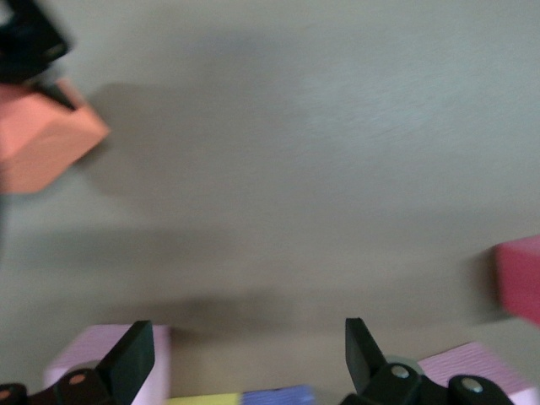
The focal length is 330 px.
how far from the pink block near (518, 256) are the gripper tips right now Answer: I'd put it at 22.7 centimeters.
